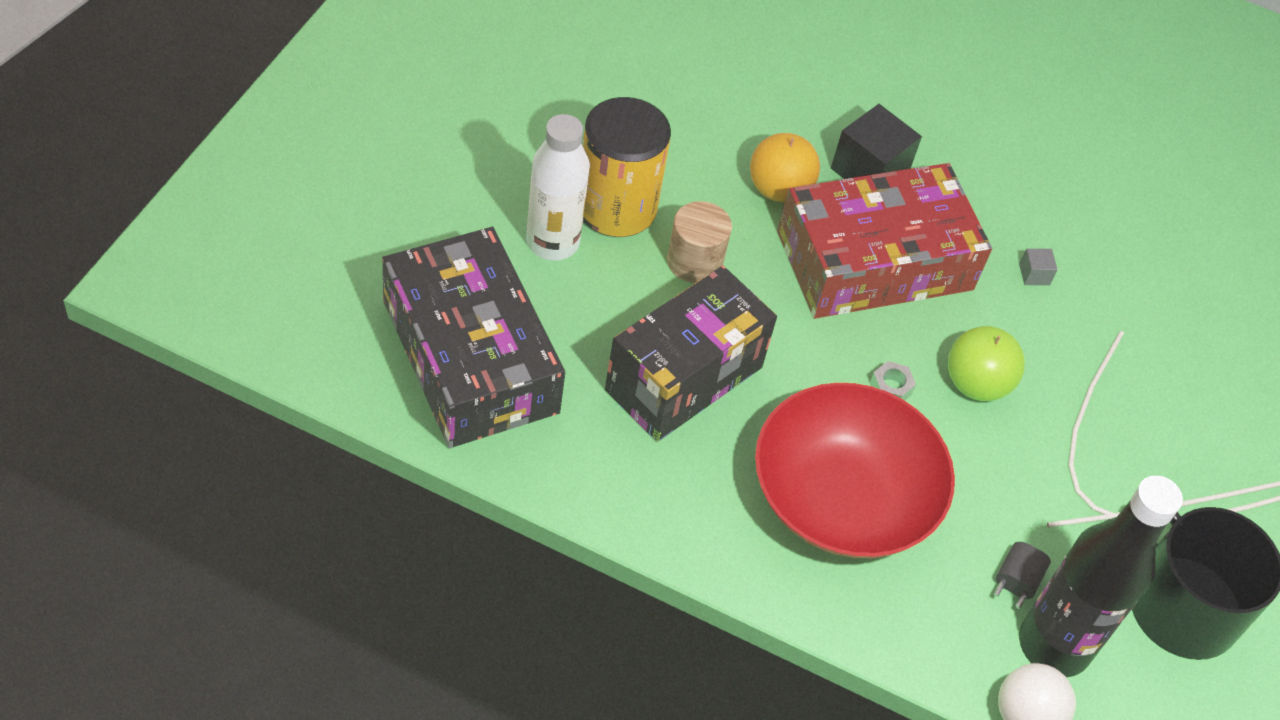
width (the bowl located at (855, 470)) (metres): 0.16
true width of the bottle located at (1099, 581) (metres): 0.06
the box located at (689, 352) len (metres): 0.14
